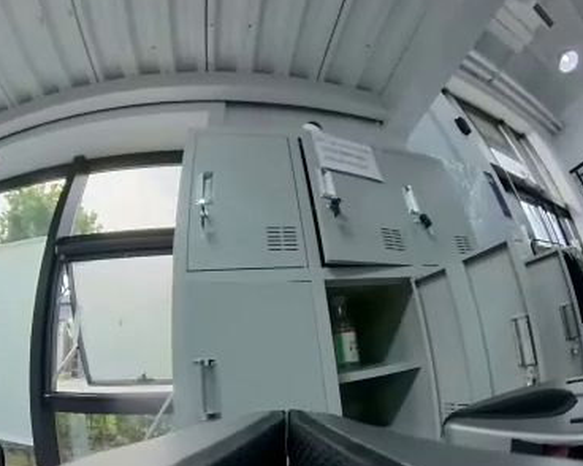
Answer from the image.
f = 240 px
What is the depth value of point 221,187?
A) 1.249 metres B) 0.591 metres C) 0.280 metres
B
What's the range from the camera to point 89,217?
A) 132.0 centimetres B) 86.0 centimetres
A
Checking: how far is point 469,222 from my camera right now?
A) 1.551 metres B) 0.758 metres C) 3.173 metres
B
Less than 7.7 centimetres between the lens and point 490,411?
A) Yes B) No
B
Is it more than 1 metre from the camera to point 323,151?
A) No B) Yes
A
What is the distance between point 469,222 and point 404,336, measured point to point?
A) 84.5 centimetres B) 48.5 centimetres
B
